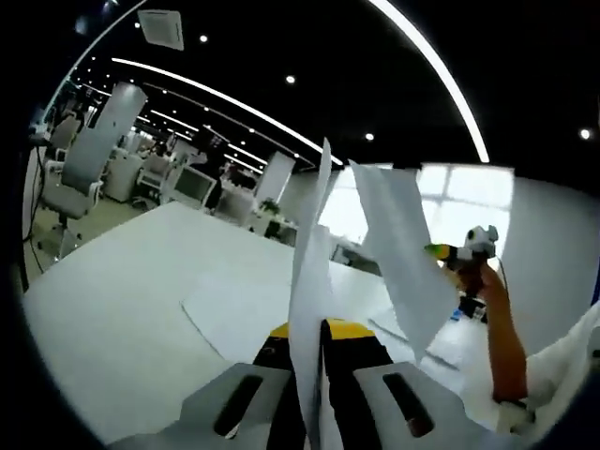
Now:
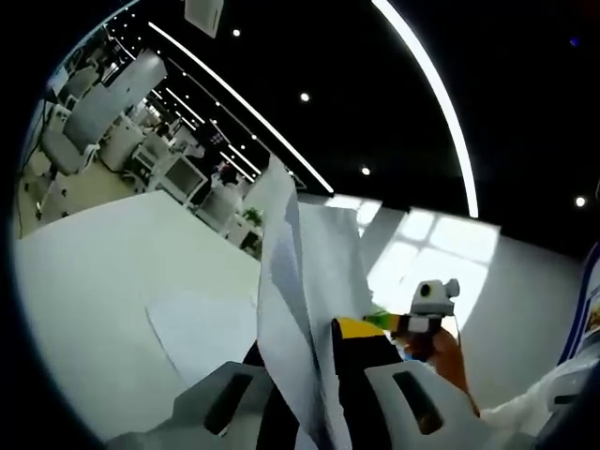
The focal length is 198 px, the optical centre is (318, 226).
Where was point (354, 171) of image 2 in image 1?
[358, 139]
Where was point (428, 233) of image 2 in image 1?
[445, 186]
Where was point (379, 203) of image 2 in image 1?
[390, 166]
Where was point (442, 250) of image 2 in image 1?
[461, 201]
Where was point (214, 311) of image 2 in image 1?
[249, 294]
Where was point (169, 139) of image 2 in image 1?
[168, 155]
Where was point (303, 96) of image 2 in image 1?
[288, 78]
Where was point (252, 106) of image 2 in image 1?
[241, 101]
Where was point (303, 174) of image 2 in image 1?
[309, 154]
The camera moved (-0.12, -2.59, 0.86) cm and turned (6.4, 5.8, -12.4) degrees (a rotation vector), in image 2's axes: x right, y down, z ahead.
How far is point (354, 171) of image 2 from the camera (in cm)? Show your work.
Match in image 1: (358, 139)
Lens distortion: too large to triangulate
Depth by eye ~ 423.2 cm
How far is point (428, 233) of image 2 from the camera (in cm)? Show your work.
Match in image 1: (445, 186)
Lens distortion: too large to triangulate
Depth by eye ~ 281.6 cm
